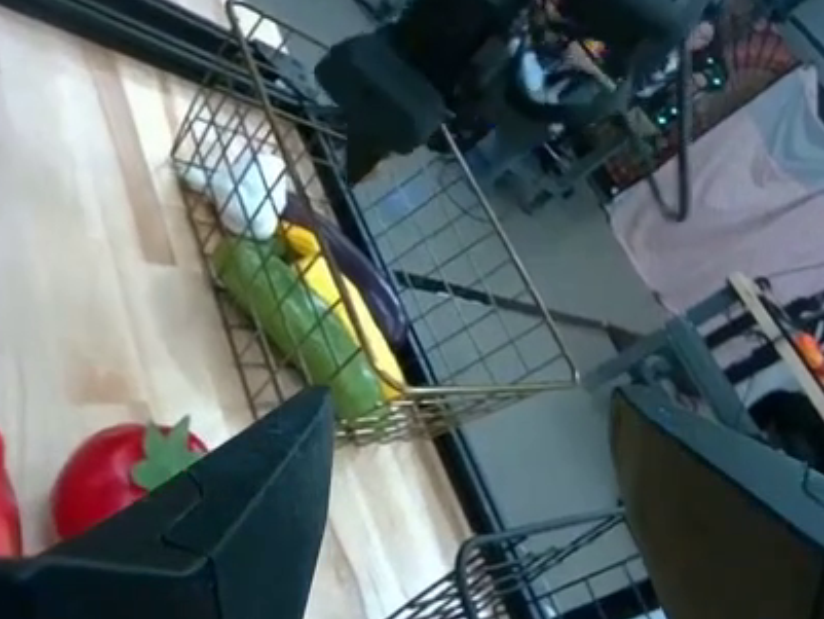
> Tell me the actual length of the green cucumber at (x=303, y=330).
14.5cm
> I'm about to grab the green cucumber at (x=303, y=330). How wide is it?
4.0cm
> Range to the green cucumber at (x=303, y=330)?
42.4cm
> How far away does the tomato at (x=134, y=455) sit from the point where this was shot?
26.4cm
